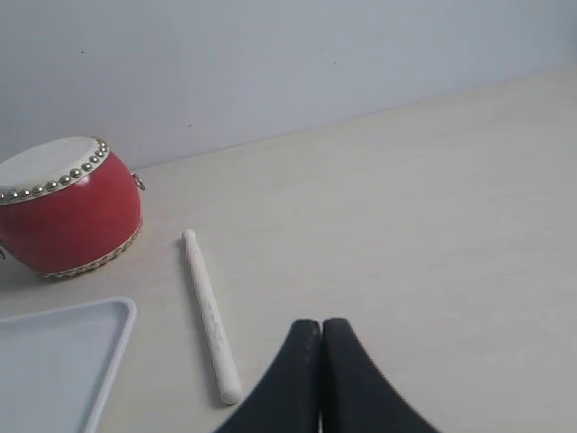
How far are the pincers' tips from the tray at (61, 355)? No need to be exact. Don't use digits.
Thirty-five centimetres.
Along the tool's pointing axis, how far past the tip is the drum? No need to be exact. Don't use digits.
Thirty-two centimetres.
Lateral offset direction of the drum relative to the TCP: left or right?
Left.
